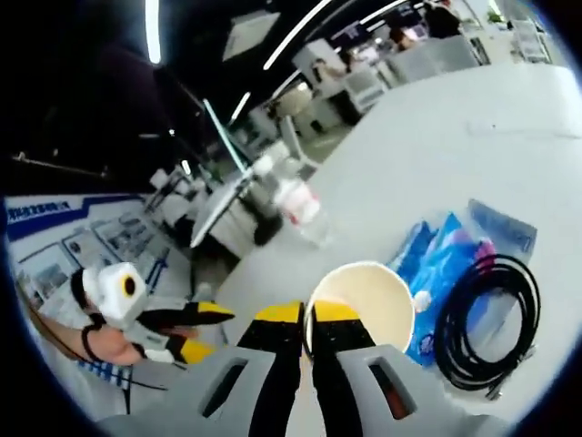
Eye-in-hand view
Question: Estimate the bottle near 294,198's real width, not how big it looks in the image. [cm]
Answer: Looks like 5.3 centimeters.

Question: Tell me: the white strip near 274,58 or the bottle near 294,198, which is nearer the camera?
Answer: It's the bottle.

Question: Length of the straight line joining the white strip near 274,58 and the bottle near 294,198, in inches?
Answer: Looks like 166.6 inches.

